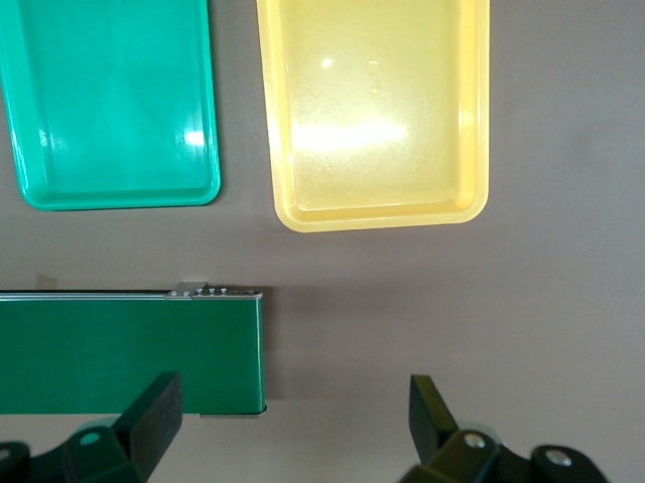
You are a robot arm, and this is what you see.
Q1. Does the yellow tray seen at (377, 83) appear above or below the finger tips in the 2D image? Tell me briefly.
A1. The yellow tray seen at (377, 83) appears above the finger tips in the 2D image.

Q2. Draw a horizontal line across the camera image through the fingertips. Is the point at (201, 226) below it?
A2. No.

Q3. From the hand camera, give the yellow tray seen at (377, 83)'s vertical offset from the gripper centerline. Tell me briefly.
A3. I'd say 220 millimeters up.

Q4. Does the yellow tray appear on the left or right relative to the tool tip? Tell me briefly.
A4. For the yellow tray, it's right.

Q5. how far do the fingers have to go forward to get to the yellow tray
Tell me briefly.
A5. Roughly 345 millimeters ahead of the tips.

